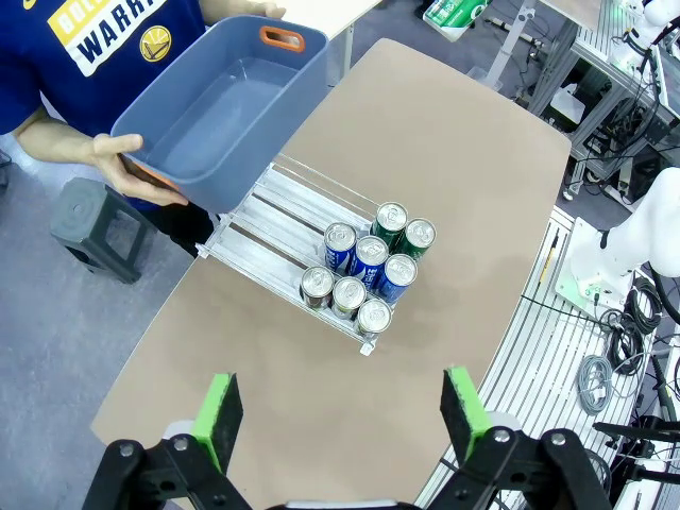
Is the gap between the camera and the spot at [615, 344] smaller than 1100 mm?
yes
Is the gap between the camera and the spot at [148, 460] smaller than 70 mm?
no
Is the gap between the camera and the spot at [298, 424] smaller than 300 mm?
no
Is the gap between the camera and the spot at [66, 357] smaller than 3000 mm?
yes
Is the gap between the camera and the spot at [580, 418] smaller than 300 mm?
no
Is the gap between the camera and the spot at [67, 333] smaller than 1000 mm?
no
